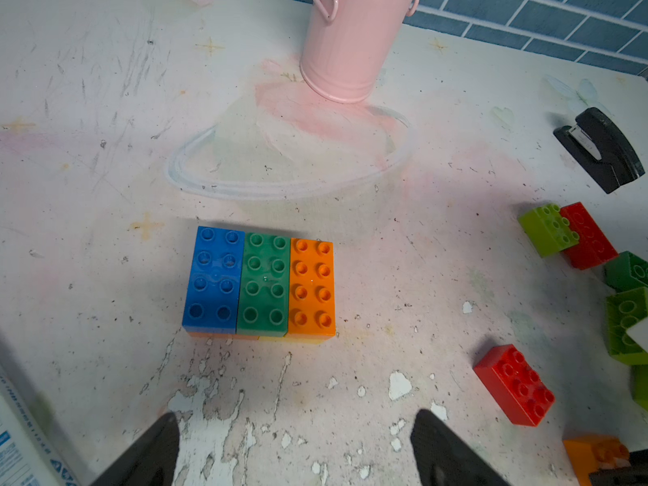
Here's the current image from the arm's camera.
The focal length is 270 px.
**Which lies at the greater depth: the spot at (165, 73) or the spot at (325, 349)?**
the spot at (165, 73)

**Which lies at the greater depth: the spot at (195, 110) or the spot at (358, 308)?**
the spot at (195, 110)

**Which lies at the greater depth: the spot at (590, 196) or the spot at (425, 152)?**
the spot at (590, 196)

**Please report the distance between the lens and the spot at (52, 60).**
24.5 centimeters

